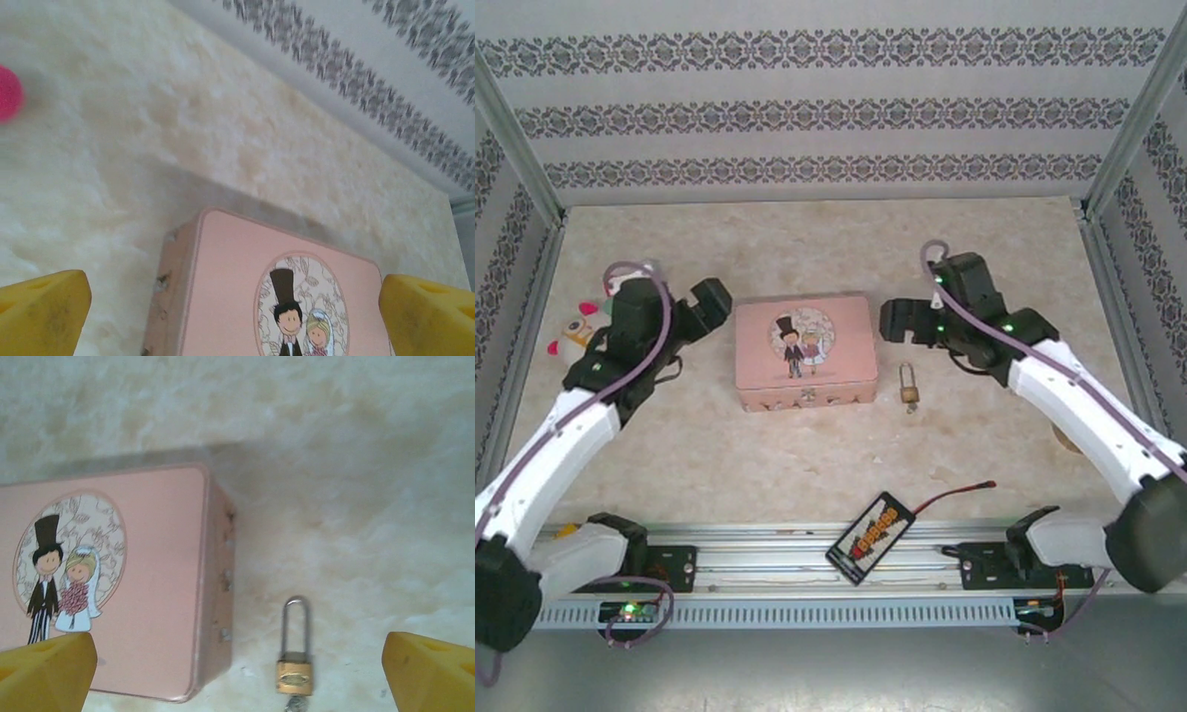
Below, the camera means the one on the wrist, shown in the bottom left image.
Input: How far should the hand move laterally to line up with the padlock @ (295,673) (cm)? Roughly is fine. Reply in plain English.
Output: For the fingers to line up with the padlock @ (295,673), the hand should shift 5 cm right.
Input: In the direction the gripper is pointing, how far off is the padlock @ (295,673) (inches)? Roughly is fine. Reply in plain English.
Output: Ignoring sideways offset, the padlock @ (295,673) is ahead of the fingertips along the approach axis by 4 in.
